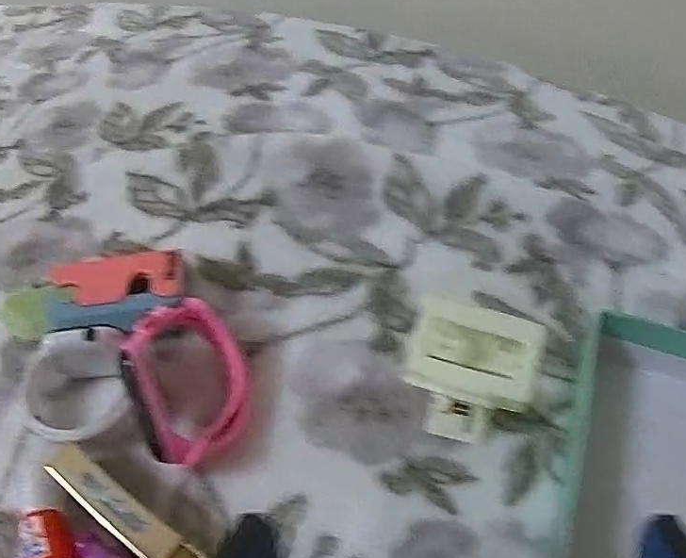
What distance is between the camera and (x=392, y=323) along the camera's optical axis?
26.3 centimetres

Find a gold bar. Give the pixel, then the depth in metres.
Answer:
(119, 504), 0.190 metres

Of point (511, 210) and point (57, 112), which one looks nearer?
point (511, 210)

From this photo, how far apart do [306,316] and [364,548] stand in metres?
0.109

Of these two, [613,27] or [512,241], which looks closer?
[512,241]

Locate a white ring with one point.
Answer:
[76,393]

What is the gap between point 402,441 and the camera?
227 mm

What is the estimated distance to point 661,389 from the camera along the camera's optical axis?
23.5 centimetres

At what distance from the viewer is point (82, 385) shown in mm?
244

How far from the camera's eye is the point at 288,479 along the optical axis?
0.712 feet

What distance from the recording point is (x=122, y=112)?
14.95 inches

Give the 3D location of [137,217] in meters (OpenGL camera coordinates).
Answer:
(-0.116, 0.037, -0.311)

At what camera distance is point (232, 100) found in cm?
38.2

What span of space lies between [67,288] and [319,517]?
0.525 ft

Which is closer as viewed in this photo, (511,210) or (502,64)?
(511,210)

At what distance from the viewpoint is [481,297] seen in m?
0.273

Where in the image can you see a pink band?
(188,383)

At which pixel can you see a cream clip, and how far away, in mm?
[477,363], 223 mm

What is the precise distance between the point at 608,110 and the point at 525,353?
258 millimetres

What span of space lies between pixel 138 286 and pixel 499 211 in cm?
19.1

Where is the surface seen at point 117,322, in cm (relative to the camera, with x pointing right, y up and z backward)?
(-10.3, -1.6, -24.8)
